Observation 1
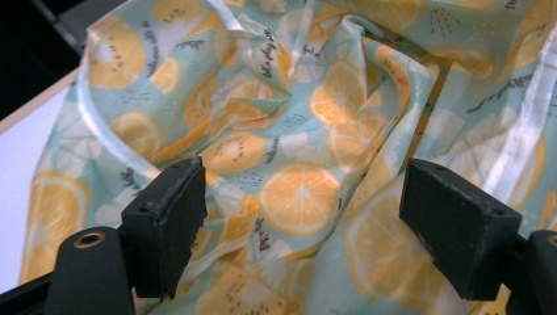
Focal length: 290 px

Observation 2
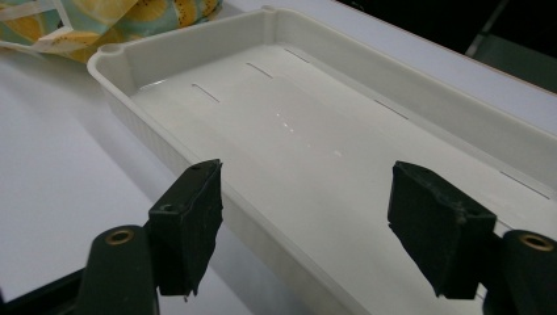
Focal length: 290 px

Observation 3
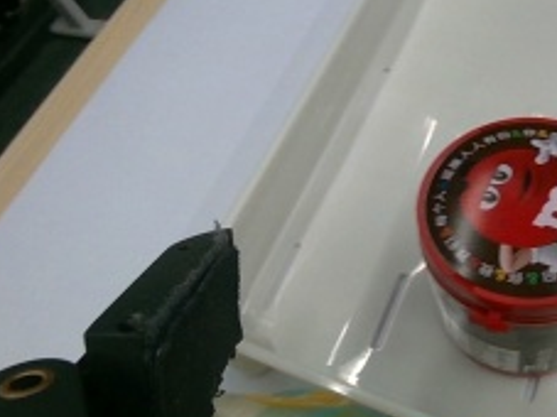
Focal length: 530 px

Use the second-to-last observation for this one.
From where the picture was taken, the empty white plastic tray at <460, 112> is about 23.3cm away.
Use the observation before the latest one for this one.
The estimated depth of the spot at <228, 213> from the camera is 14.3cm.
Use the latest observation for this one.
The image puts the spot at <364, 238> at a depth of 25.1cm.
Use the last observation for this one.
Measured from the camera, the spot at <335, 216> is 26.5cm away.
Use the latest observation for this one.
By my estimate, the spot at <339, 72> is 28.0cm from the camera.
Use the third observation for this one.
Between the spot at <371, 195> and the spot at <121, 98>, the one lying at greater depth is the spot at <121, 98>.
